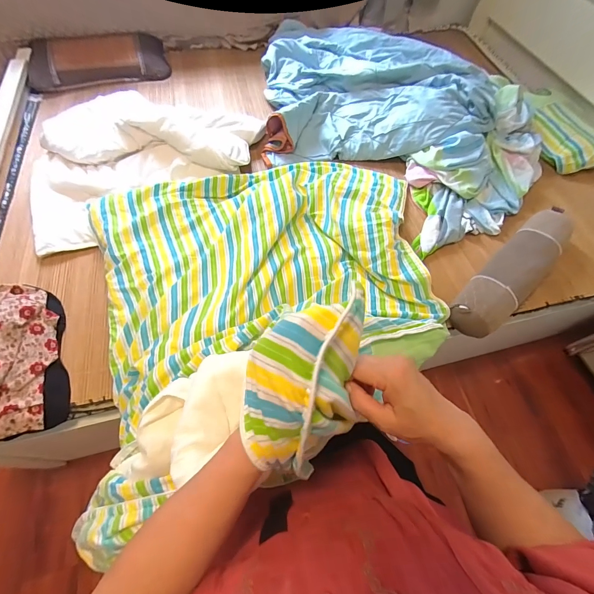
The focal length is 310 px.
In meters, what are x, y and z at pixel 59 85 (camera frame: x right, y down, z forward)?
(-0.929, -0.830, 1.228)

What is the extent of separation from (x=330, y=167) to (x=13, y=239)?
3.100 ft

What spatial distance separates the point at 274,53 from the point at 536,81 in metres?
1.203

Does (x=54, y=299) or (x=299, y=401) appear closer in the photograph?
(x=299, y=401)

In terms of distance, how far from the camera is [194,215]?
0.887 meters

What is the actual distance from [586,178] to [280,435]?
1383mm

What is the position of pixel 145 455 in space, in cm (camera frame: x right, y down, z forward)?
(-22.3, 23.2, 46.0)

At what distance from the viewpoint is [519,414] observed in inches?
46.23

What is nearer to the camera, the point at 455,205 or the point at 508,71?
the point at 455,205

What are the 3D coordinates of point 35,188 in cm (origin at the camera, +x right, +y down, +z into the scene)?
(-77.3, -32.0, 92.8)

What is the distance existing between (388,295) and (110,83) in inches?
56.06

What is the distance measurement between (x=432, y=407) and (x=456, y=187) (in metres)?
0.875

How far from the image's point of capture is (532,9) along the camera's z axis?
4.819 ft

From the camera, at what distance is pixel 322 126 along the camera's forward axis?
43.58 inches

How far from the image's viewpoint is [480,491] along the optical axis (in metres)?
0.298

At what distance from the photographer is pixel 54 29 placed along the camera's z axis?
131.6cm

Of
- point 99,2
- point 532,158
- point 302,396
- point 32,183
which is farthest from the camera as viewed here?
point 99,2

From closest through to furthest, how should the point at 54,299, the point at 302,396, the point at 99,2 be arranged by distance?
the point at 302,396 < the point at 54,299 < the point at 99,2

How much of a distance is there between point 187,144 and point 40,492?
111.7 cm

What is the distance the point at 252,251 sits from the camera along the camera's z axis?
77.8 centimetres

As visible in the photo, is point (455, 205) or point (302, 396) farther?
point (455, 205)

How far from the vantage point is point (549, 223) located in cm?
90.2

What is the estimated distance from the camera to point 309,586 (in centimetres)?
25.1
